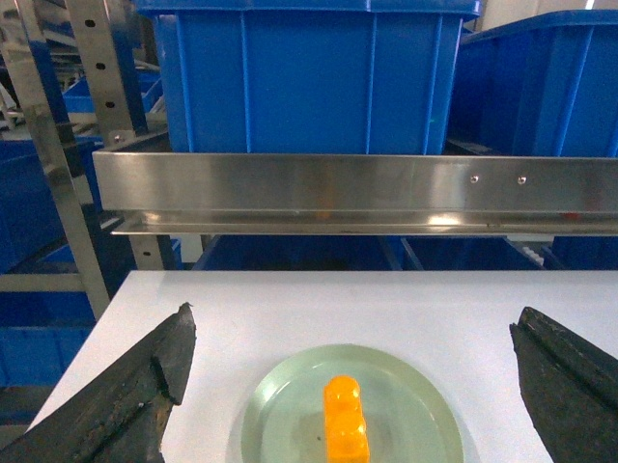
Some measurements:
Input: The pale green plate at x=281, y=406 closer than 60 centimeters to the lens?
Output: Yes
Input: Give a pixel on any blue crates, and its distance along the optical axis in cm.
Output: x=304, y=81, 40.7 centimeters
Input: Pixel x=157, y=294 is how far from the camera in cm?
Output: 50.5 centimeters
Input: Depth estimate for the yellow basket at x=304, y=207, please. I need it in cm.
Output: No yellow basket visible
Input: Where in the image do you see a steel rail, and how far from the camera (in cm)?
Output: x=357, y=193, 44.7 centimeters
